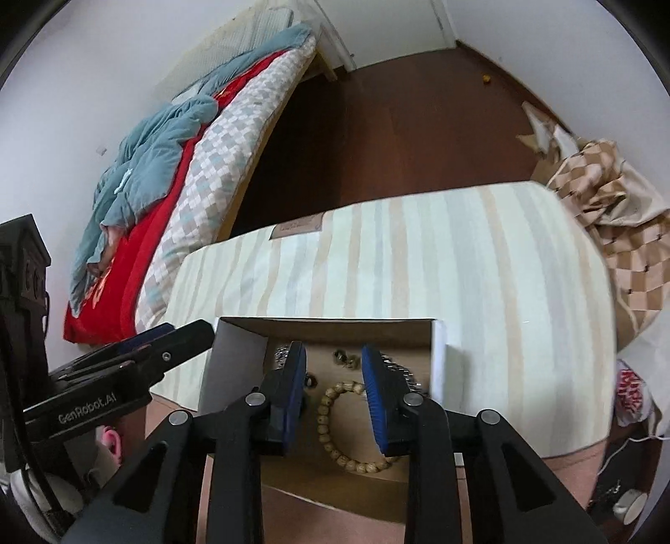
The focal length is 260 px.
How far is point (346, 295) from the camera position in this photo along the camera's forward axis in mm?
241

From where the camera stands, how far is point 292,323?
0.181 m

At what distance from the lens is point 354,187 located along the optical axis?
94.4 cm

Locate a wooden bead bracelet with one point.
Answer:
(335, 427)

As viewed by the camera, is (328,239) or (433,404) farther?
(328,239)

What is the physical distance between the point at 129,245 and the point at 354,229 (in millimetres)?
615

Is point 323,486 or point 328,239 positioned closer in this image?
point 323,486

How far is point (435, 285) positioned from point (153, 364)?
0.209m

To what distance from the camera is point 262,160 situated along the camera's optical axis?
1367 mm

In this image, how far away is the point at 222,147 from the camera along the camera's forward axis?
56.2cm

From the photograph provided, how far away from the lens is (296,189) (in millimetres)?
1088

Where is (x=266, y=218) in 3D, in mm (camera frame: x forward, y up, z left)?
(1095, 294, 298)

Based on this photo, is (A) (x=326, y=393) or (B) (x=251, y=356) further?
(B) (x=251, y=356)

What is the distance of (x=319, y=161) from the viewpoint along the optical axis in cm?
111.1

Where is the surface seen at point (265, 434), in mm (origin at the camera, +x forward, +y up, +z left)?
(66, -45, 20)

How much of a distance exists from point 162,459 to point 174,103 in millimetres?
2454

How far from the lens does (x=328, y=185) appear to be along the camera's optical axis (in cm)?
101.3

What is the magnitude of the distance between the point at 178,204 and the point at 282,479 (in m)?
0.575
